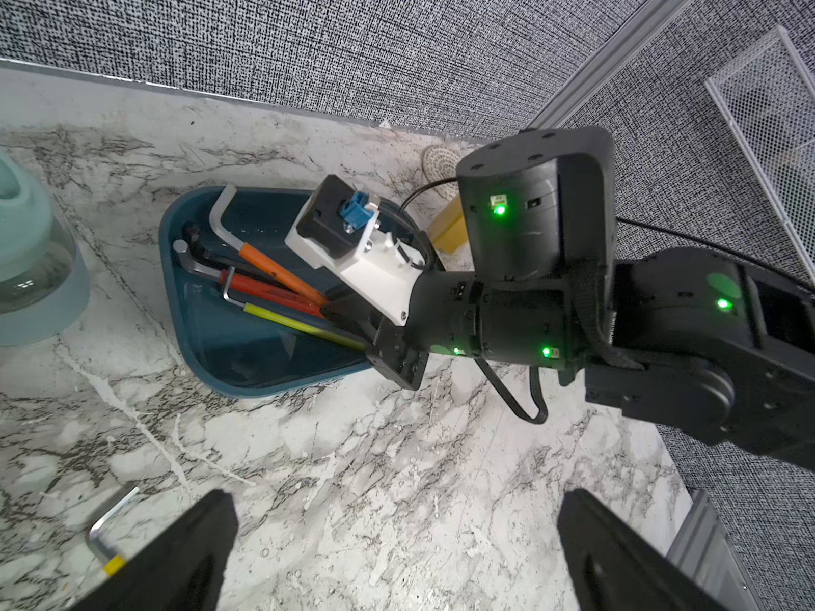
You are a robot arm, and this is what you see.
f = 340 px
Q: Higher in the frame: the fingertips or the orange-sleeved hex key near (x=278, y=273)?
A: the orange-sleeved hex key near (x=278, y=273)
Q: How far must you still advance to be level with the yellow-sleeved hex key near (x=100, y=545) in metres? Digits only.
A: 0.067
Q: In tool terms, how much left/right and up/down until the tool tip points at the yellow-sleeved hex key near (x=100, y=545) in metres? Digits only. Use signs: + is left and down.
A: 0.183, 0.131
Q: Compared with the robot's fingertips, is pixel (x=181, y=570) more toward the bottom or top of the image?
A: bottom
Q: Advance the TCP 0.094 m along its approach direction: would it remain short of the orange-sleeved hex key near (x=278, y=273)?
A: yes
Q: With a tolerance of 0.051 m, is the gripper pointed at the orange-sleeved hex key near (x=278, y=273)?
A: no
